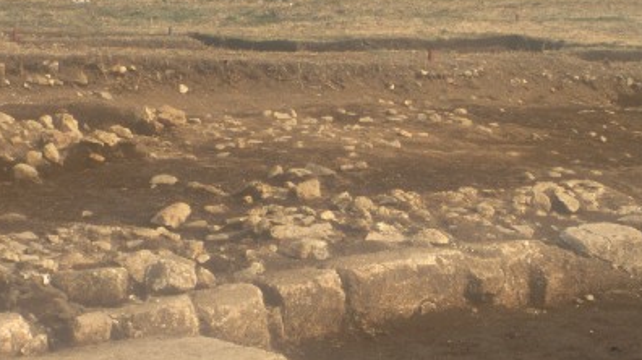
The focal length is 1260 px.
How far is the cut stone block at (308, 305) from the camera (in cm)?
468.4
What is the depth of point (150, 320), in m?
4.26
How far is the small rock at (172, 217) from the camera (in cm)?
558.2
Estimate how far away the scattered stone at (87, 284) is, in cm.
456.8
